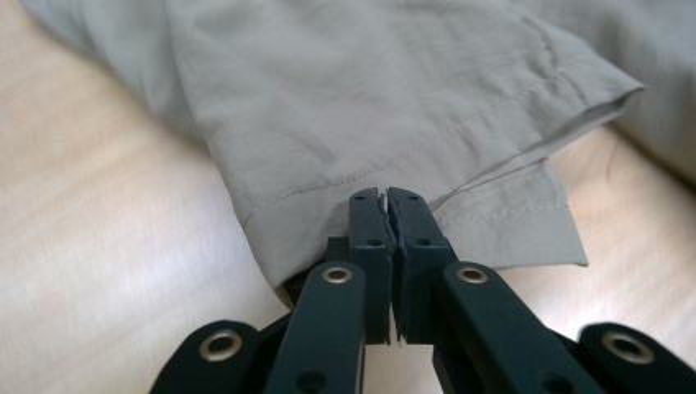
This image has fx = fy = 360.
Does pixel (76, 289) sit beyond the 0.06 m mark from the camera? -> yes
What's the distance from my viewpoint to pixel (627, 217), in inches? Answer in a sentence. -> In camera coordinates, pixel (627, 217) has a depth of 5.9 in.
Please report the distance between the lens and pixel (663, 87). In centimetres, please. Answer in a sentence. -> Seen from the camera, pixel (663, 87) lies at a depth of 16.1 cm.
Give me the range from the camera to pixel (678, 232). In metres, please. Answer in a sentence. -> Pixel (678, 232) lies at roughly 0.148 m from the camera.
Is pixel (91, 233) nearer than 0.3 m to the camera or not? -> yes
